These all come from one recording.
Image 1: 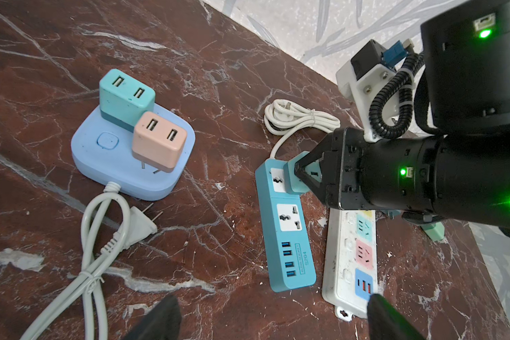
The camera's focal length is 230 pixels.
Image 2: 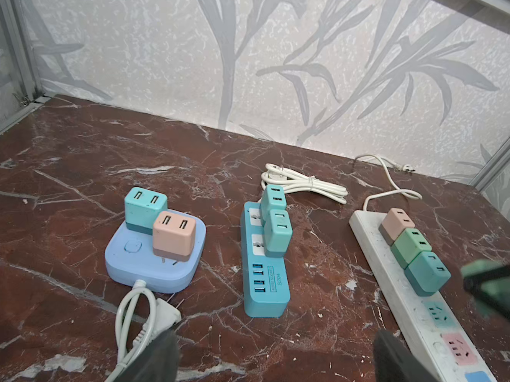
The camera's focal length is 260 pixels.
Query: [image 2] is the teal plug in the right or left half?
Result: left
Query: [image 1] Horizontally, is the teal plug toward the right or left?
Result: left
